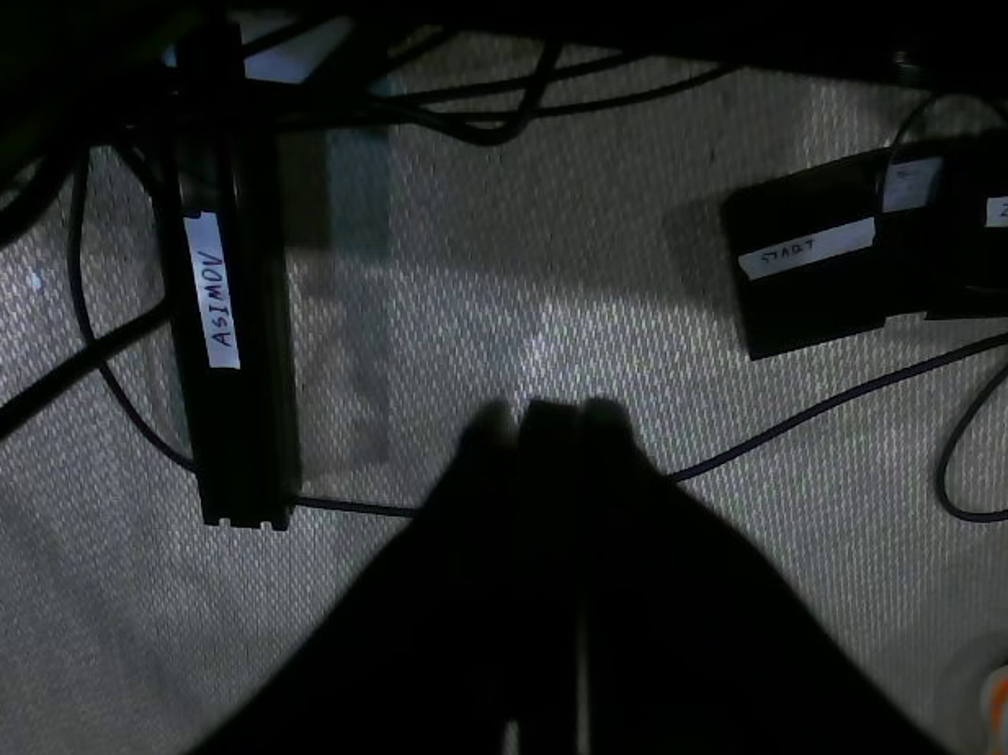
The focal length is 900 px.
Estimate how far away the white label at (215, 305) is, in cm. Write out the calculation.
True span ≈ 8.3 cm
Edge pixels: (199, 214), (227, 369)
Apparent span = √((227 - 199)² + (369 - 214)²) = 158 px
Depth = focal length · true span / apparent span = 900 · 8.3 / 158 = 47.3 cm
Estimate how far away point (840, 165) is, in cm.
54.1
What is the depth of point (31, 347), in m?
0.51
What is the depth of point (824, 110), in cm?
52.5
